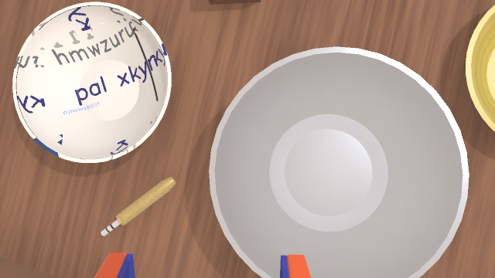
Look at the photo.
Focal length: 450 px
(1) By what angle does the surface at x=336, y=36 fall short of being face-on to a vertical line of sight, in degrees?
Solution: 0
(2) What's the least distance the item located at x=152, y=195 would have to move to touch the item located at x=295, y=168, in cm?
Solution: 4
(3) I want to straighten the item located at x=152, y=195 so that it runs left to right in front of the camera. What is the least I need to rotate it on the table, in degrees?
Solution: 37
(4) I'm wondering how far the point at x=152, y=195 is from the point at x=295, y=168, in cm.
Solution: 9
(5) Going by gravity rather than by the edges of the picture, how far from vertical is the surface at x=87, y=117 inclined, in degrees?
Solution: 56
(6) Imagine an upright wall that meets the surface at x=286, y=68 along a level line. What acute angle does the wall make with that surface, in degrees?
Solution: 18
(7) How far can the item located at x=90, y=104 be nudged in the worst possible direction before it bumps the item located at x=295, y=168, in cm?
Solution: 3
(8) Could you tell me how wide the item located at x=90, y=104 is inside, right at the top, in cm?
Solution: 9
